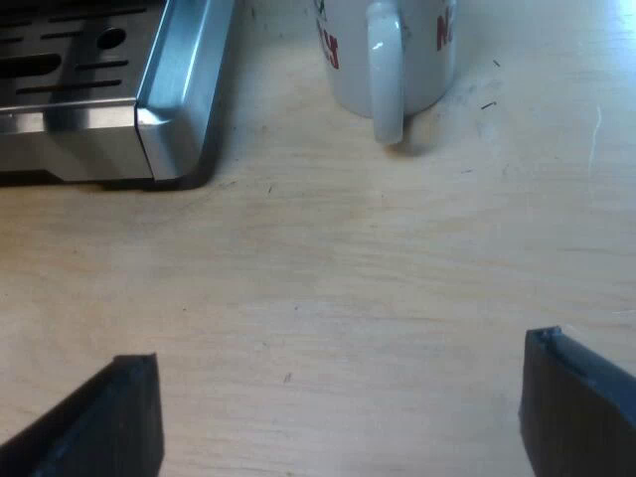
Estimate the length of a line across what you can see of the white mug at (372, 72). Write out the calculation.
True size ~ 7.6 cm
Edges: (328, 72), (453, 72)
Apparent size = 453 - 328 = 125 px
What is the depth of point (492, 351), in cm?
28.8
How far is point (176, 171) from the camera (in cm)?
35.0
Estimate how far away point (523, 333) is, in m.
0.290
